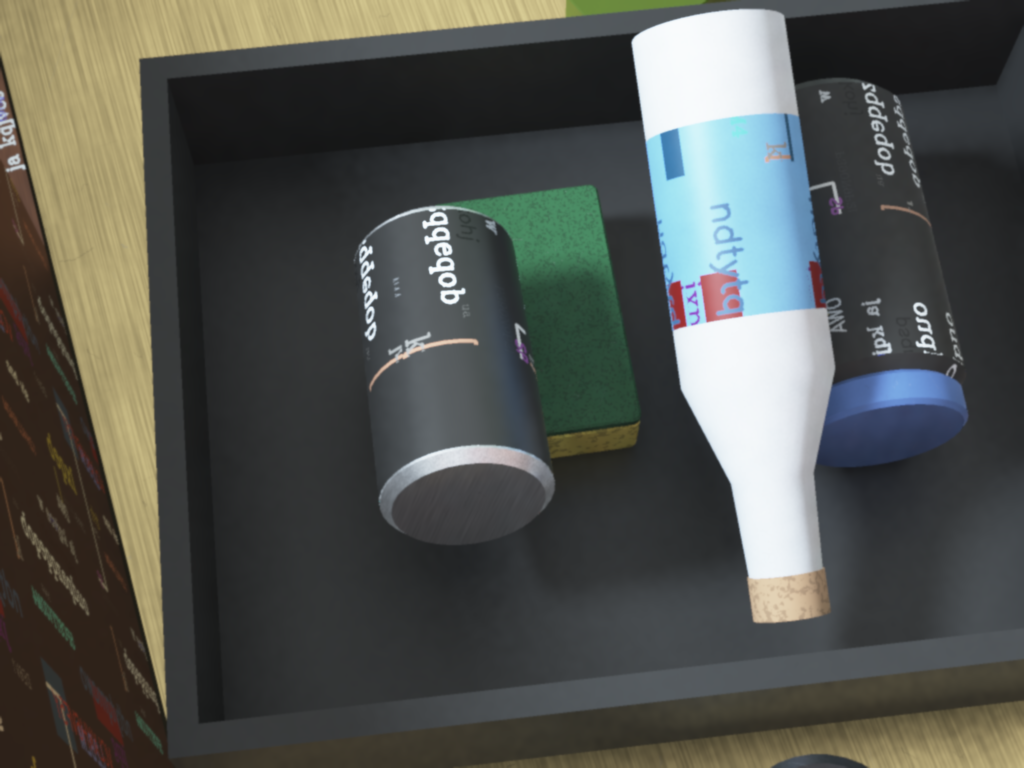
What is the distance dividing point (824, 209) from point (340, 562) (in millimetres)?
248

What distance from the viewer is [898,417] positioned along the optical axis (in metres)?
0.711

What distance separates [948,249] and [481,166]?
0.216 meters

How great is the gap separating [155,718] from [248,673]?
2.786 ft

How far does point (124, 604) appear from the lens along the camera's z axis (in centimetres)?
155.6

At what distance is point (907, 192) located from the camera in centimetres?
74.1

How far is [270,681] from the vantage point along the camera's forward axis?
72.7 cm

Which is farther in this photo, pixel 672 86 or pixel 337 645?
pixel 337 645

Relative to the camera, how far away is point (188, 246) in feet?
2.524

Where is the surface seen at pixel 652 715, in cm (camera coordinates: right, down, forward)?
(5.3, 12.5, 67.2)

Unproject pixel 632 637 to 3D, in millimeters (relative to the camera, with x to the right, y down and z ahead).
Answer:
(50, 104, 735)

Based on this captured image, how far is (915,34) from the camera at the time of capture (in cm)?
79.4

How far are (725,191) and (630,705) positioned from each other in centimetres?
19.4

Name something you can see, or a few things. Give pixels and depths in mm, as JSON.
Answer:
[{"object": "bottle", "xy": [744, 281], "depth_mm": 668}, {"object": "jar", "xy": [878, 280], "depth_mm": 715}]

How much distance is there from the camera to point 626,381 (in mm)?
746

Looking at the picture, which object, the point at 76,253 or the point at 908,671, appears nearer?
the point at 908,671

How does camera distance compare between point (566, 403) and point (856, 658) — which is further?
point (566, 403)

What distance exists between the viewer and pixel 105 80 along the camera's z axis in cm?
84.5
